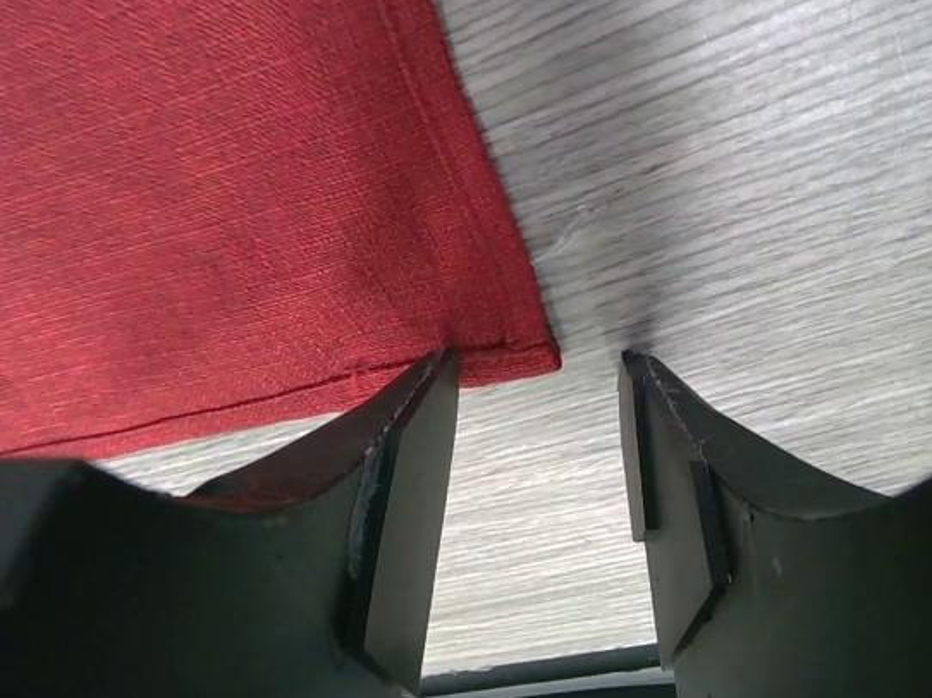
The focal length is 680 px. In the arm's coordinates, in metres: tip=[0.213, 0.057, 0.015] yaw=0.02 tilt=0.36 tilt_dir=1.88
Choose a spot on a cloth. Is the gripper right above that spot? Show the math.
Cloth: at (253, 212)
Going straight down, the gripper lands at: (541, 367)
Offset right in the image ≈ -0.060 m
Offset up in the image ≈ 0.035 m
Image right, in the arm's axes = (cos(yaw), sin(yaw)) = (cos(0.02), sin(0.02)) = (1.000, 0.020)
Image up, in the arm's axes = (-sin(yaw), cos(yaw)) = (-0.020, 1.000)
Move = offset right · image right + offset up · image up = -0.060 · (1.000, 0.020) + 0.035 · (-0.020, 1.000) = (-0.061, 0.034) m
Target = tip + move = (0.213, 0.057) + (-0.061, 0.034) = (0.152, 0.091) m
Length of the move = √((-0.061)² + 0.034²) = 0.070 m
Lined up (within 0.02 m)? 0.070 ≥ 0.02, so no
